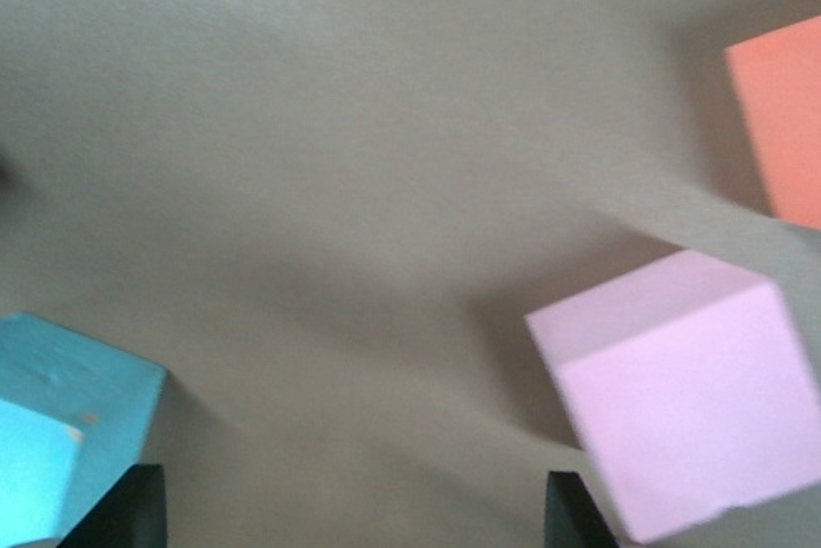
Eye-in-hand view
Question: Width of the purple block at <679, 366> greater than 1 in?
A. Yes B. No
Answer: A

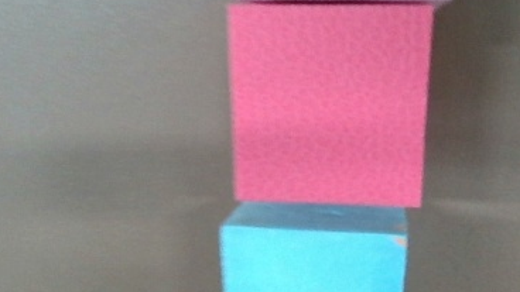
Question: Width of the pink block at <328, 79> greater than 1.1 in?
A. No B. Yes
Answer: B

